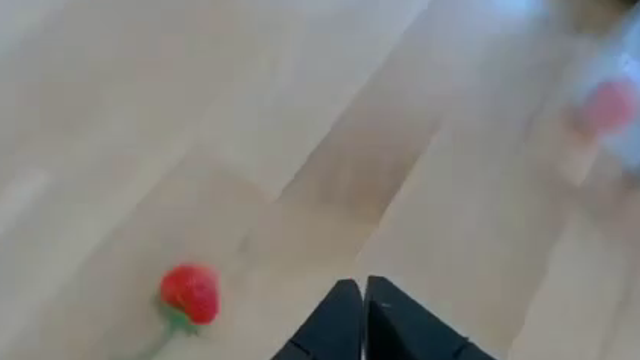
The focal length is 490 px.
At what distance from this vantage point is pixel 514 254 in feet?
0.875

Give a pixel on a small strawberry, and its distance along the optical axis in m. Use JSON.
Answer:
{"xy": [188, 293], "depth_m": 0.206}

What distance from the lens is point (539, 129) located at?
30.4 centimetres

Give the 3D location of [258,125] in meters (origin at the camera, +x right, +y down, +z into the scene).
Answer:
(-0.031, -0.027, 0.247)

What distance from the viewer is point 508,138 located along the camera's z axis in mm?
294

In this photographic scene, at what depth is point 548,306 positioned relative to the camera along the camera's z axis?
0.856 feet

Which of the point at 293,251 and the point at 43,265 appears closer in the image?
the point at 43,265

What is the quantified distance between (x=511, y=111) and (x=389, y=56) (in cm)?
8.3

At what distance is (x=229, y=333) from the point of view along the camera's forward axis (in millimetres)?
207

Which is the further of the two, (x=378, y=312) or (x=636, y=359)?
(x=636, y=359)

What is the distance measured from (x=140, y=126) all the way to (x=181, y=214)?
46 millimetres

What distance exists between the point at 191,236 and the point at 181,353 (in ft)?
0.165

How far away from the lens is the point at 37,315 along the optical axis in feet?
0.614

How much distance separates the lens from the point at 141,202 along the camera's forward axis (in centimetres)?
21.5

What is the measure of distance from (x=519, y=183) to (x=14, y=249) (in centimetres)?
25.6

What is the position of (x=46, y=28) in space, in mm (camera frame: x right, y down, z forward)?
(-128, -71, 231)

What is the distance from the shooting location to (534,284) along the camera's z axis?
0.863 ft

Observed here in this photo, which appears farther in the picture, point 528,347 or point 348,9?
point 348,9
